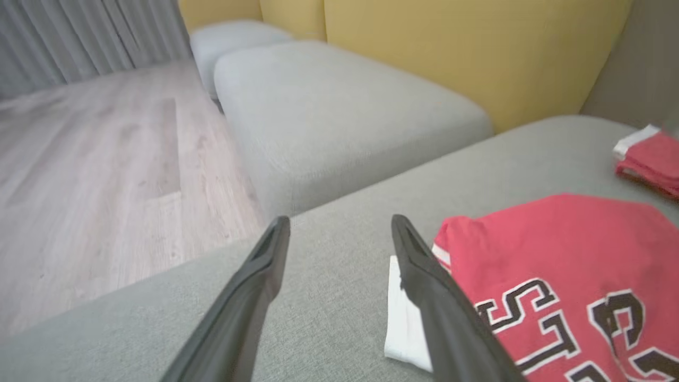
Looking at the surface at (355, 189) and the surface at (351, 83), what sits nearer the lens is the surface at (355, 189).
The estimated depth of the surface at (489, 70) from the camera is 0.635 m.
The depth of the surface at (559, 70) is 0.557 m.
Of the two, the surface at (550, 279) and the surface at (512, 62), the farther is the surface at (512, 62).
The distance from the camera to the surface at (621, 50) is 0.597 m.
The vector from the surface at (355, 189) to the surface at (512, 62) has a length of 0.486 m.
